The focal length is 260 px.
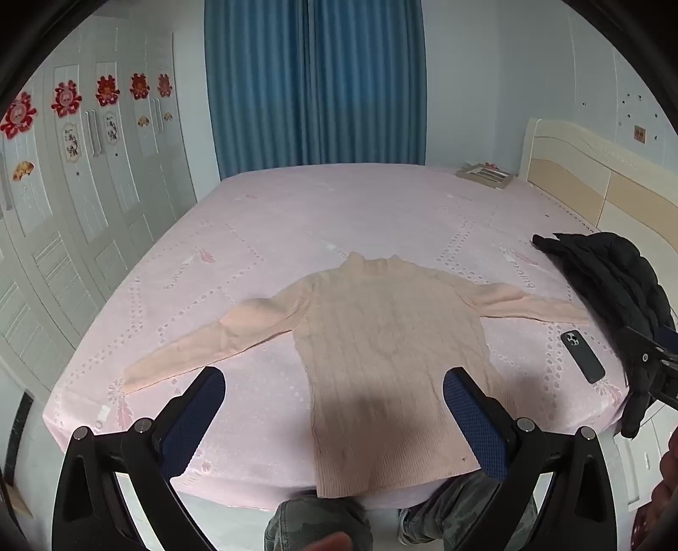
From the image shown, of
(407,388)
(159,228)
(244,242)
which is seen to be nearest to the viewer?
(407,388)

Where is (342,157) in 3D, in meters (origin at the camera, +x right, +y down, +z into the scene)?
(0.033, -0.995, 2.042)

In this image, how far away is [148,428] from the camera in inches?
2.24

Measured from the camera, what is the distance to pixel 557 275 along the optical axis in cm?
58.7

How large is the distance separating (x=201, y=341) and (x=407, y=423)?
0.389 metres

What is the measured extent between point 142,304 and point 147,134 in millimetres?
1693

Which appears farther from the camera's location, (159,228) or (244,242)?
(159,228)

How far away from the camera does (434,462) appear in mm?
252

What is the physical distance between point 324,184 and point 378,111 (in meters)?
1.162

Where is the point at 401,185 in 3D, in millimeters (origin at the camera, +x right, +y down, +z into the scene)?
(300, -439, 1191)

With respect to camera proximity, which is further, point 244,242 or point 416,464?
point 244,242

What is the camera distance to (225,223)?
0.901 m

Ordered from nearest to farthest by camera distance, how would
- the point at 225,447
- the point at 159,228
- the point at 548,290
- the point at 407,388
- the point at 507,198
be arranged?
the point at 225,447 → the point at 407,388 → the point at 548,290 → the point at 507,198 → the point at 159,228

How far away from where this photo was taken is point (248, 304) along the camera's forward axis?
49.1 cm

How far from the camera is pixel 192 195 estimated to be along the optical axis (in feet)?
7.107

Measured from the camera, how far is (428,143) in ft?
6.500

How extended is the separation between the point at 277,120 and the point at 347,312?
1979 millimetres

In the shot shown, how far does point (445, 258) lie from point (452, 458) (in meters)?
0.506

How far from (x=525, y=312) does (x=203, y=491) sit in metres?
0.681

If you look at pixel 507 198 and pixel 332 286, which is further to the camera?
pixel 507 198

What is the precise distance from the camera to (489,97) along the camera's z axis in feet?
5.457

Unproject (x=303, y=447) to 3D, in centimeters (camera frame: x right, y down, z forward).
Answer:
(-4.6, 22.5, 28.8)

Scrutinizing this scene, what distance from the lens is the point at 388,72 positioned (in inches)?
63.37
